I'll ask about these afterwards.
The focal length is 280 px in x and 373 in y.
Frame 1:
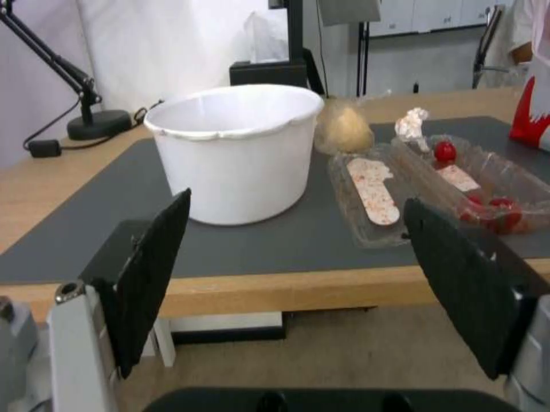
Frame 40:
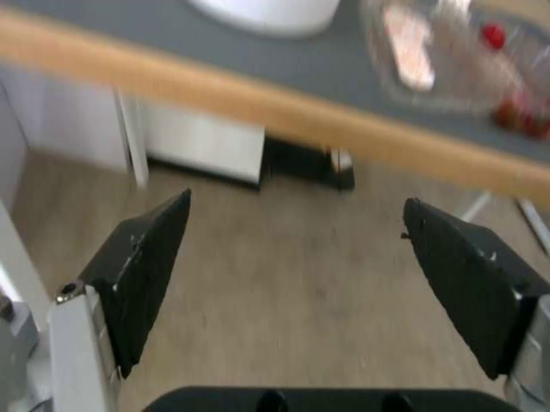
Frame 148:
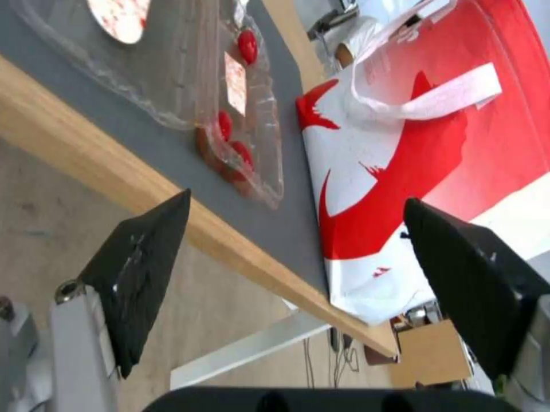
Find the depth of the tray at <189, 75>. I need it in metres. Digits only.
0.229
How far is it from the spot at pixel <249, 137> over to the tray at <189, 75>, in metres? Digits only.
0.078
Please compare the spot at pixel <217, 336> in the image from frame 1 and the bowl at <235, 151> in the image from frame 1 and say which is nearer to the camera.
bowl at <235, 151> in the image from frame 1
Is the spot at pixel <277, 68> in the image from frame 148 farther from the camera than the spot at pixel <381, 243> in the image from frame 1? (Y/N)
Y
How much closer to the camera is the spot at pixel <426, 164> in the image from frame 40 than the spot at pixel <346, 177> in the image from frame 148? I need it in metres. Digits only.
0.144
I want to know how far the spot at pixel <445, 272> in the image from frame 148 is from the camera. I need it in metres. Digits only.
0.097
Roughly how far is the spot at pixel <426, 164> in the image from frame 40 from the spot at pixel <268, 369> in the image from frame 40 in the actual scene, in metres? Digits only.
0.849
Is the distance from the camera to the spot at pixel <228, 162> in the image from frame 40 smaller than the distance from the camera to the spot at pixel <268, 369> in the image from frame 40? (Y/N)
N
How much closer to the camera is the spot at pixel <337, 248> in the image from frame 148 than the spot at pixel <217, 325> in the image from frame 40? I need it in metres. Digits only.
0.613
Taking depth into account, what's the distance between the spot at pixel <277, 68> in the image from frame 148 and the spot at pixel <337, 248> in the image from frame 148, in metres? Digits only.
0.257
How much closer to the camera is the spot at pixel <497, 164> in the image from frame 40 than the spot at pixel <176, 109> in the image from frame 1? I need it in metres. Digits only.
0.173
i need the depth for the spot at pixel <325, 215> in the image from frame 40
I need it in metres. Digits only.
1.337
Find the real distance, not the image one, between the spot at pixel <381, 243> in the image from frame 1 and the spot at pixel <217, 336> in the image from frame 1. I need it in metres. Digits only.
1.142
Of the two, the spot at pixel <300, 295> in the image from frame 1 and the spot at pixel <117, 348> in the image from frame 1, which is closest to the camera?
spot at pixel <117, 348> in the image from frame 1
